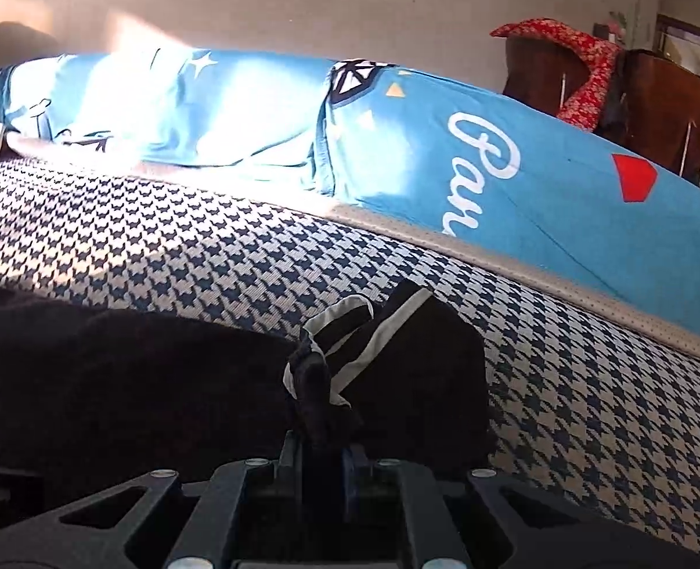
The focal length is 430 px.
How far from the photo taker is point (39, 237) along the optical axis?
34.2cm

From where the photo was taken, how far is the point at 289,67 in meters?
0.465

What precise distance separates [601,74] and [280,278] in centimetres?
112.9

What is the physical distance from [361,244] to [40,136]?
0.611m

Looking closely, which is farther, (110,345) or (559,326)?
(559,326)

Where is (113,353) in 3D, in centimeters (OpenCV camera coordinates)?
(-13.2, 3.6, 21.4)

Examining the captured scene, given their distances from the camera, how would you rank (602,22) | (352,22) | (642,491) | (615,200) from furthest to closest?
(602,22), (352,22), (615,200), (642,491)

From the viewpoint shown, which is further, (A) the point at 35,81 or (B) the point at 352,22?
(B) the point at 352,22

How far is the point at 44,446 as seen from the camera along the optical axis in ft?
0.514

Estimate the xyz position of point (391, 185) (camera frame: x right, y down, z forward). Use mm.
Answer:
(45, -106, 453)

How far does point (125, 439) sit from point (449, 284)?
0.918ft

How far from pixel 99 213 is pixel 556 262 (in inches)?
18.80

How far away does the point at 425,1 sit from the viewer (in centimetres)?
117.5

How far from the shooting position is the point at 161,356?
0.217 m

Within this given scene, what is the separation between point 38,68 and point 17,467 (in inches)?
29.73

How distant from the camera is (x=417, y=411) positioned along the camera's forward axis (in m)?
0.165

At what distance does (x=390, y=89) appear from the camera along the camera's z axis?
44.2 cm

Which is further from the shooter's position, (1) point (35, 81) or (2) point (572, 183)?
(1) point (35, 81)

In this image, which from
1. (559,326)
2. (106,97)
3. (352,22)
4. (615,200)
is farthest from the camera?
(352,22)

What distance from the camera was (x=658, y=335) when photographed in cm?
36.8

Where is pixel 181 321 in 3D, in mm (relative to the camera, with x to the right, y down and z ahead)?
(-97, 20, 237)

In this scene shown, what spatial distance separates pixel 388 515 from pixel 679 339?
45.1 centimetres

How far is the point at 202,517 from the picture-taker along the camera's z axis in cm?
6.4
